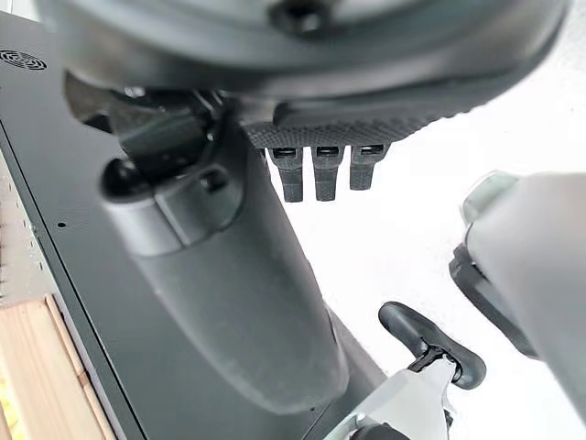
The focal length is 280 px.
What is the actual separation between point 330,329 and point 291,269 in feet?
0.08

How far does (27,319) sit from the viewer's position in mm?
357

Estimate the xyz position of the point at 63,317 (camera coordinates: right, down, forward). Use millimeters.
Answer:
(-310, 123, 377)

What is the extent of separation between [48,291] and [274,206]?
0.47 m

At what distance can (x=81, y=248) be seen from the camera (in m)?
0.43

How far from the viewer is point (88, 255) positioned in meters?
0.43

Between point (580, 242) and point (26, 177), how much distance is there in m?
0.68

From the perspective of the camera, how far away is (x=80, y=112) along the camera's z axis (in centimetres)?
5.8

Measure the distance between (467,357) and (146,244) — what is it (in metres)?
0.58

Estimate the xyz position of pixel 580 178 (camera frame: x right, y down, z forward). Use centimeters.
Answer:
(10.8, -1.8, 10.2)

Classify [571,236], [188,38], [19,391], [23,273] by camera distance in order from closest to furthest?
[188,38]
[571,236]
[19,391]
[23,273]

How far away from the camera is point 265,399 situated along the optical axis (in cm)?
6.8

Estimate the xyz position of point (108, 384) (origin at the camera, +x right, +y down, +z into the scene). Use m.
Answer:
(-0.216, 0.186, 0.326)

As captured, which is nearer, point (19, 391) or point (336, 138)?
point (336, 138)

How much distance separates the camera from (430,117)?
0.06 m

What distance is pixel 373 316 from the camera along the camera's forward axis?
0.57 metres

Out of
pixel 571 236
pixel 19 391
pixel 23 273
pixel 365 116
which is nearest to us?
pixel 365 116

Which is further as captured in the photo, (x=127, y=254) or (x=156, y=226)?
(x=127, y=254)

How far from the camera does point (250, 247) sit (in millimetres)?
57

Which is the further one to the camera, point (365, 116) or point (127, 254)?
point (127, 254)

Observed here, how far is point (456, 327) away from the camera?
48.8cm

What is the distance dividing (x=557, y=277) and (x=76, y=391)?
0.45 meters

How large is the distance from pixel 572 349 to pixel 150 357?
41.8 centimetres
